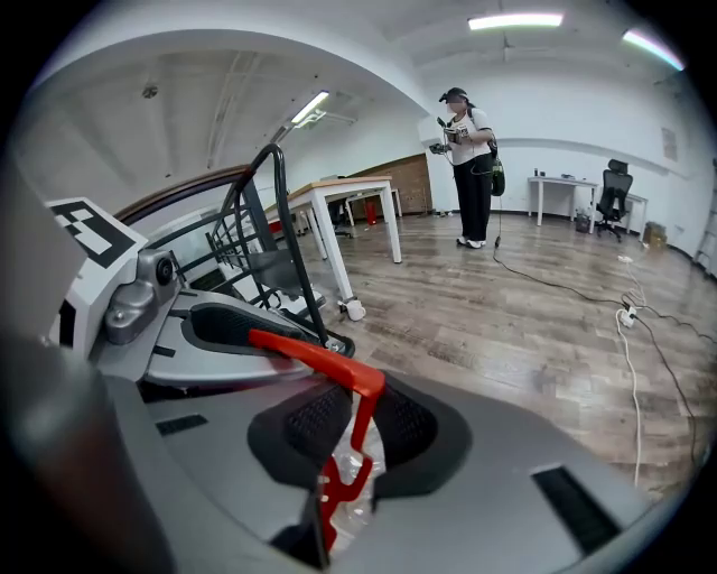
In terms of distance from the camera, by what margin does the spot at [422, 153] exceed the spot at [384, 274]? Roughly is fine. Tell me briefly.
Estimated 5 feet.
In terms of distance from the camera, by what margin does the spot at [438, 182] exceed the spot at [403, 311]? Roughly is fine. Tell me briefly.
Estimated 7 feet.
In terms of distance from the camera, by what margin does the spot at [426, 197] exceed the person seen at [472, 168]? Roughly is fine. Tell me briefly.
Estimated 8 feet.
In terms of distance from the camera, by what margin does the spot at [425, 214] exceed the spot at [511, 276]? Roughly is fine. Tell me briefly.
Estimated 10 feet.
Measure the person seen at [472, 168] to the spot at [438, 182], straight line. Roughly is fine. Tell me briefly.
Close to 8 feet.
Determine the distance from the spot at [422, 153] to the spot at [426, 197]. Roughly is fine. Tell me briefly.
Somewhere around 3 feet.
